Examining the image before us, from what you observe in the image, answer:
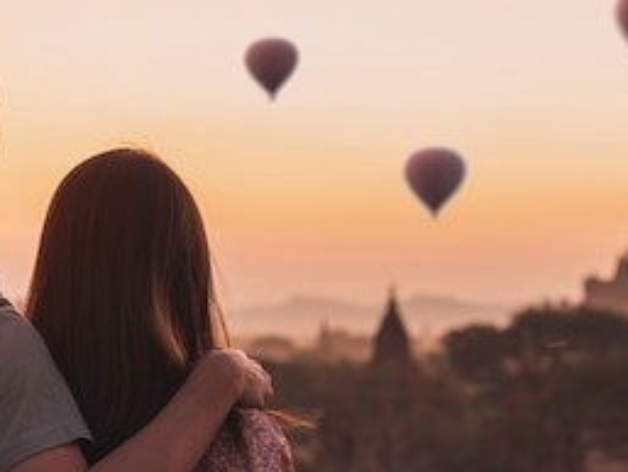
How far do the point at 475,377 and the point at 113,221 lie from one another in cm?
5958

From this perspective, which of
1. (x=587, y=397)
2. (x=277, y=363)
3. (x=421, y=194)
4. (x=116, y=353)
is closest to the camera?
(x=116, y=353)

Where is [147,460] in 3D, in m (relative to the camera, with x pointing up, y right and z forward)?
(-0.23, -0.17, 1.96)

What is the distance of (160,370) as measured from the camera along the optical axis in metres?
2.05

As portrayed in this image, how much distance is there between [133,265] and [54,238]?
102mm

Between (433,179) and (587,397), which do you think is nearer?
(433,179)

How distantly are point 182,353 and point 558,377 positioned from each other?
5585cm

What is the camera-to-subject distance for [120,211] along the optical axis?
2.09 meters

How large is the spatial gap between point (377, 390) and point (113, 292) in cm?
6026

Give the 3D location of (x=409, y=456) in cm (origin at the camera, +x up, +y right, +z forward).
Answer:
(-681, 294, 6004)

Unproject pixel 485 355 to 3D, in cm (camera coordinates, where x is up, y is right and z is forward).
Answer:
(-379, 541, 6146)

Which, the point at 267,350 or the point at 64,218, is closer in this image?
the point at 64,218

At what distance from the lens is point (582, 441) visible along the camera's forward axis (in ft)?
186

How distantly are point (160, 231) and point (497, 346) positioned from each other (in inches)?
2346

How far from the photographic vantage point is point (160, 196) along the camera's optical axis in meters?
2.10

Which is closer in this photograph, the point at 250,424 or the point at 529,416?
the point at 250,424

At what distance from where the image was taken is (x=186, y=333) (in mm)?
2121

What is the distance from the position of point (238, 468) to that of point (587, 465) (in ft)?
187

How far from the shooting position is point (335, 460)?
59599 millimetres

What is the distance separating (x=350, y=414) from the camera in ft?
203

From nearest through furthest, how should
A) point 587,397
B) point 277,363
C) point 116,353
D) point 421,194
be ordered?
point 116,353 → point 421,194 → point 587,397 → point 277,363

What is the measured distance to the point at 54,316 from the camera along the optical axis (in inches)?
83.1

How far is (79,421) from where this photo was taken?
1.94 m
